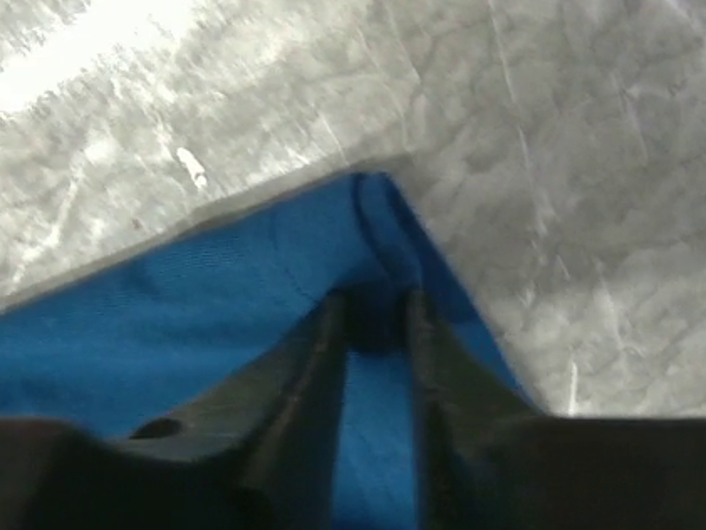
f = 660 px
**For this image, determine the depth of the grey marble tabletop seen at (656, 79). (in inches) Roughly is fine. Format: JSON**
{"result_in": 5}

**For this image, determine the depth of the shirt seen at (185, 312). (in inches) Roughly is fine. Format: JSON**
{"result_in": 6}

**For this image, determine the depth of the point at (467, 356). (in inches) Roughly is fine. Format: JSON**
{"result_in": 4}

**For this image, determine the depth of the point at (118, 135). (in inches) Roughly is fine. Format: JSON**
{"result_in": 6}

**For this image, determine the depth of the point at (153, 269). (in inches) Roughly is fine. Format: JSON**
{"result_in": 6}

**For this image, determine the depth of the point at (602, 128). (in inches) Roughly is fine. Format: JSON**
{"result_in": 5}

